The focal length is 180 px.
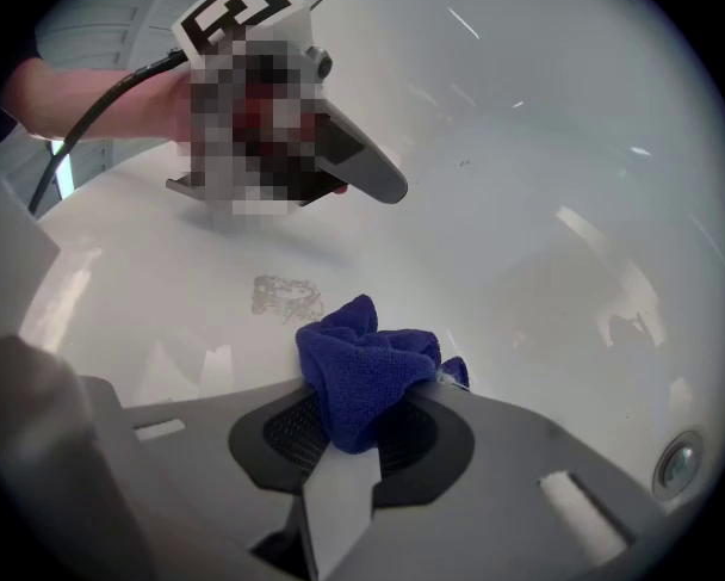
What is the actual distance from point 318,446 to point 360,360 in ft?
0.20

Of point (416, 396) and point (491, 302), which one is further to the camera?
point (491, 302)

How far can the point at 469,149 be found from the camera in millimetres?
279

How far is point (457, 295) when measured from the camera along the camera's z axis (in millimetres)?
229

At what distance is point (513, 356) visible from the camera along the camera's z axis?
156 millimetres

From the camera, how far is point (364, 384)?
0.08 metres

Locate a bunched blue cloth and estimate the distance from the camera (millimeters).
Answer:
(366, 370), 79 millimeters

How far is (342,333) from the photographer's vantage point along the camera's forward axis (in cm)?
9.9

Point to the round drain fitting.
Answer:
(677, 461)

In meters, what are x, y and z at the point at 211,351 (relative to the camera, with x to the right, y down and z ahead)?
(-0.093, 0.039, 0.090)

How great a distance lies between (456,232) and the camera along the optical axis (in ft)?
0.85

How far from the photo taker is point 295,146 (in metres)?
0.09

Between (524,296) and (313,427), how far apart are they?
0.767 feet

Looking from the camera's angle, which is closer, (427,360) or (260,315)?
(427,360)

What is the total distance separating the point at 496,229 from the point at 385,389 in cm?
25.7

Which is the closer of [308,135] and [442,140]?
[308,135]

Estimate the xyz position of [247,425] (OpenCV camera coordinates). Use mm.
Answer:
(-40, 48, 49)

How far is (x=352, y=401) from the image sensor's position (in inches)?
3.06

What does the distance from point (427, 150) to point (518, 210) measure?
28.0 centimetres
